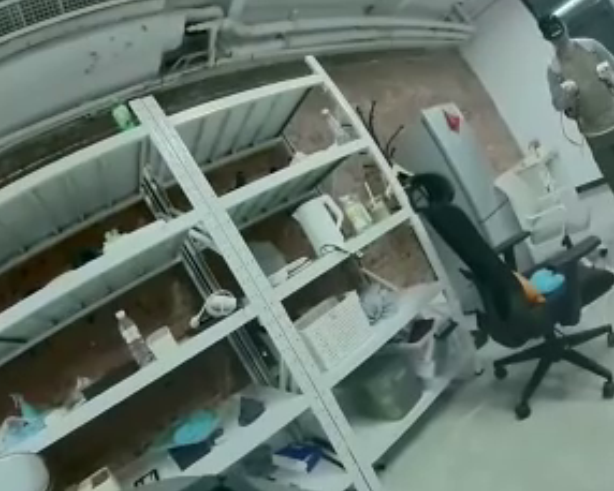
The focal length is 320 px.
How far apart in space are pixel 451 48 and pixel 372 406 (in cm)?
467.8

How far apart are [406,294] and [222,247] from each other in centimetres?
106.3

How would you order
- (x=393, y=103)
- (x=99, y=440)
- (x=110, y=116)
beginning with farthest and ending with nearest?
1. (x=393, y=103)
2. (x=110, y=116)
3. (x=99, y=440)

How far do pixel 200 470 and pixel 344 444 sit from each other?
58.9 centimetres

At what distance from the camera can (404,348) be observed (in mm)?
1491

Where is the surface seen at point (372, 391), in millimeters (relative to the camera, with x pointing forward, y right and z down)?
(1412, 322, 649)

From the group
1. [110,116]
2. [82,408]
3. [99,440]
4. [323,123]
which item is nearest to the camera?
[82,408]

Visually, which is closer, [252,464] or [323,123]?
[252,464]

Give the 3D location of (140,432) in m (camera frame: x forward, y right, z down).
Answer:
(1.317, -0.821, 0.940)

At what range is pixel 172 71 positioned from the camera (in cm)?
194.5

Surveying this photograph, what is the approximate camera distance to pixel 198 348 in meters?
1.027

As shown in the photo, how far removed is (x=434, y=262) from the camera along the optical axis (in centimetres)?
173.5

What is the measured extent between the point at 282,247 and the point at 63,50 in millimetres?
1606

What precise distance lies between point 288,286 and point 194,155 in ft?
3.102

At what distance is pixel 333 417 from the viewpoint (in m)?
1.190

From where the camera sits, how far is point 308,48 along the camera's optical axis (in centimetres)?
250.5

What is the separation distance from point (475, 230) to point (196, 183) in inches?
41.00

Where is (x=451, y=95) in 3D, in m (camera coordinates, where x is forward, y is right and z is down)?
(3.703, 1.674, -1.724)

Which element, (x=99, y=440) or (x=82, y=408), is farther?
(x=99, y=440)

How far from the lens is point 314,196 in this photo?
216.2 cm

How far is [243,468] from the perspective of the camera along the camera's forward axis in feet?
4.343

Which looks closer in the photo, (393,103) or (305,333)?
(305,333)

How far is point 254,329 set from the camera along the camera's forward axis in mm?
1754
